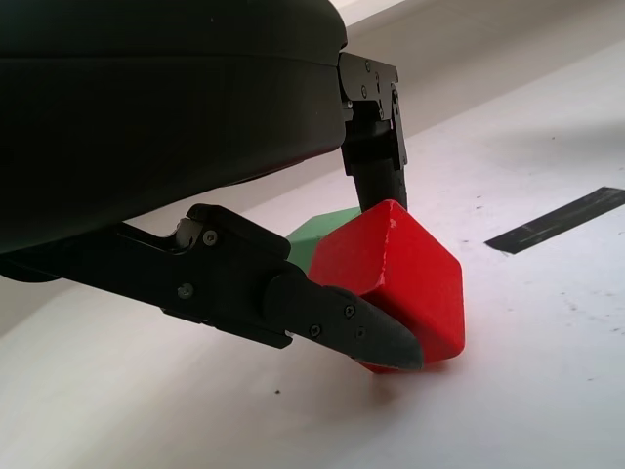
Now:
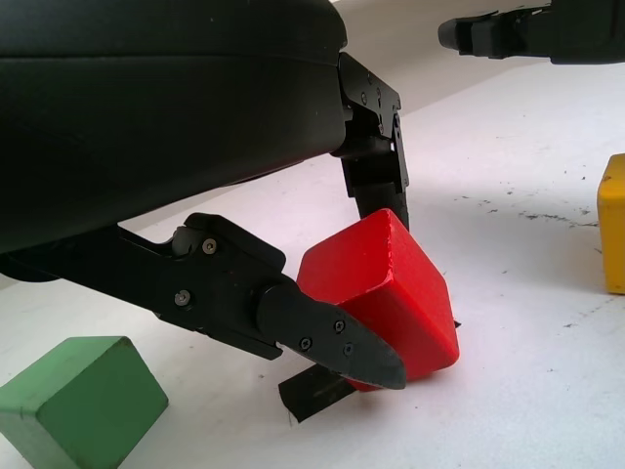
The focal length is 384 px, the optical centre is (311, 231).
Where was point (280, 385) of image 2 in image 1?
[490, 240]
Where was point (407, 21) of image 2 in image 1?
out of view
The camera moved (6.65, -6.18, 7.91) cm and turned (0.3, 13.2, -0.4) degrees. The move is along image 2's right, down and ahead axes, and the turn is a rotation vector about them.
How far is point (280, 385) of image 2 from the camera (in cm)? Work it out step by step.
In image 1: (490, 240)
Lens distortion: small
Corrected for the turn = (490, 240) rotated by (-0.3, -13.2, 0.4) degrees = (391, 242)
Shift in y = 242 − 385 = -143 px
Pixels from centre = 242 − 231 = 11 px
Depth = (focal length × move down − pixels from centre × move ahead) ÷ shift = (384 × (-6.18) − 11 × 7.91) ÷ (-143) = (-2373.12 − 87.01) ÷ (-143) = -2460.13 ÷ (-143) = 17.2 cm
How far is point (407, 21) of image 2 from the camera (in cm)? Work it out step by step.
In image 1: out of view, so can't triangulate
Estimated depth ≈ 58.3 cm
